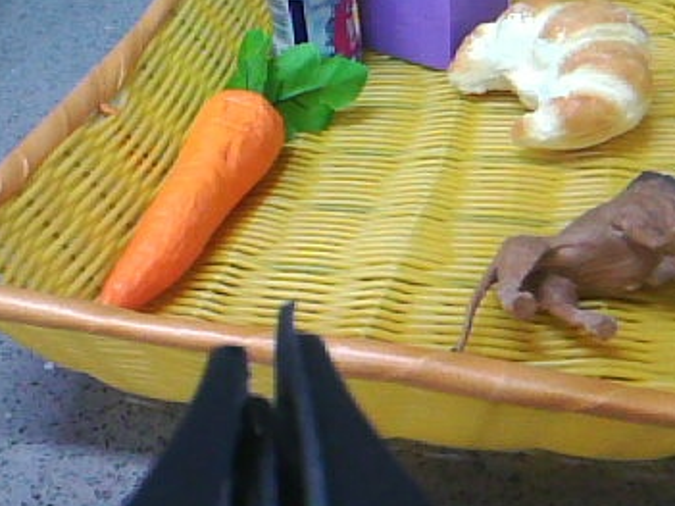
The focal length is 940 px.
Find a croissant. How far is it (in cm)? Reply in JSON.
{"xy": [572, 56], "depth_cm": 43.3}
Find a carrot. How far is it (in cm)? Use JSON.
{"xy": [285, 95], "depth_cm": 46.4}
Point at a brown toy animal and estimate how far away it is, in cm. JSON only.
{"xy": [652, 233], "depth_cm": 33.2}
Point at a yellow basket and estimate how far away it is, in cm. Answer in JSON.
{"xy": [379, 220], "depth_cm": 40.9}
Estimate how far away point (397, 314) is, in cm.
35.6
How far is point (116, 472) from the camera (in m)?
0.317
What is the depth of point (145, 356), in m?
0.286
